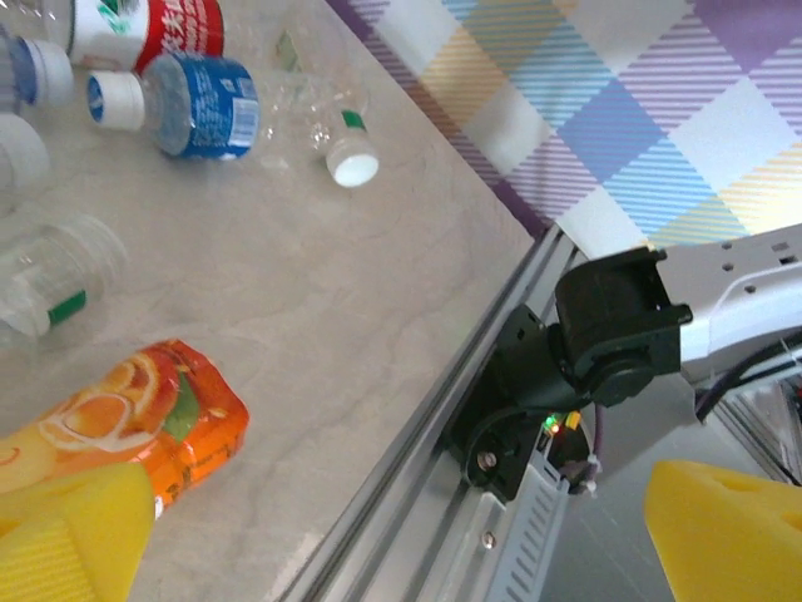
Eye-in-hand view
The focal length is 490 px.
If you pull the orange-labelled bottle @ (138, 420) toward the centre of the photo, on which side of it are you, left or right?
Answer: Right
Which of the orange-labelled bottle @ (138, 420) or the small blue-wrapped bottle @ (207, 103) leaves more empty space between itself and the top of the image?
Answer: The orange-labelled bottle
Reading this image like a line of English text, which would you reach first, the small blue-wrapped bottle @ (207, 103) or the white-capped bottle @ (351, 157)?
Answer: The small blue-wrapped bottle
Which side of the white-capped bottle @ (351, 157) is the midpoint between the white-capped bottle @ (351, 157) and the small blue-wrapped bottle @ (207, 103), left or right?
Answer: Left
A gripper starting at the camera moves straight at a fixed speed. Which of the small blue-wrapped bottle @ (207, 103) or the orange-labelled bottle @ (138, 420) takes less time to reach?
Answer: The orange-labelled bottle
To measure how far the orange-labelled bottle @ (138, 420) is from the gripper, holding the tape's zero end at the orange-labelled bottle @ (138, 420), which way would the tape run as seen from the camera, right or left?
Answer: Right
